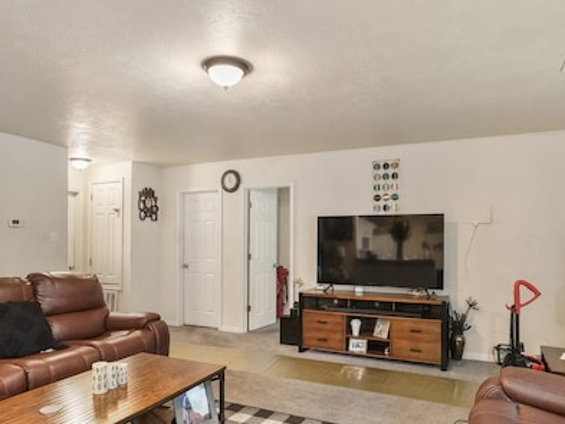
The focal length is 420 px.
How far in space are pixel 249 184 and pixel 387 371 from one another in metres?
2.89

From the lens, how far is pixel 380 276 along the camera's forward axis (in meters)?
4.50

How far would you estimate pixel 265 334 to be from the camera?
5.39 meters

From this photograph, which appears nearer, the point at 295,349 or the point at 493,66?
the point at 493,66

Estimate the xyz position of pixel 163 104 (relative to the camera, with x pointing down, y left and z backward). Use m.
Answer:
(-0.85, 0.95, -3.41)

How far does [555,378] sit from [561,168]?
280cm

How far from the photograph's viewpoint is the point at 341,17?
6.90 ft

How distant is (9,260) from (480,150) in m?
5.08

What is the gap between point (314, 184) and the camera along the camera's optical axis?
5160 mm

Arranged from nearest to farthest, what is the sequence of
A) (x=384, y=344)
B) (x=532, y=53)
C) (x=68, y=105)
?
(x=532, y=53) → (x=68, y=105) → (x=384, y=344)

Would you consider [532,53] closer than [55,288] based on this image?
Yes

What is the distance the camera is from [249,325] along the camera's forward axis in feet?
18.2

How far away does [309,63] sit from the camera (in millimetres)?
2637

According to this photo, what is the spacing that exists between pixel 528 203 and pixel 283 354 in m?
2.94

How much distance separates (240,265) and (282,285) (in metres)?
1.00

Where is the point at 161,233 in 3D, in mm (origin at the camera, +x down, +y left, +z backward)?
(331, 1774, -6159)

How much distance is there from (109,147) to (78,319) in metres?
2.27

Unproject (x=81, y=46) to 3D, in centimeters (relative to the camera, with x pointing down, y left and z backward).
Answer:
(-92, 113, -242)

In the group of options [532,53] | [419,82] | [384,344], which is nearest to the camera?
[532,53]

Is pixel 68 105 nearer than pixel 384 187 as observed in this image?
Yes

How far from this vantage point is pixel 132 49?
246cm

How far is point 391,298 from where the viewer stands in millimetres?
4265

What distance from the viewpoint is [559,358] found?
92.7 inches
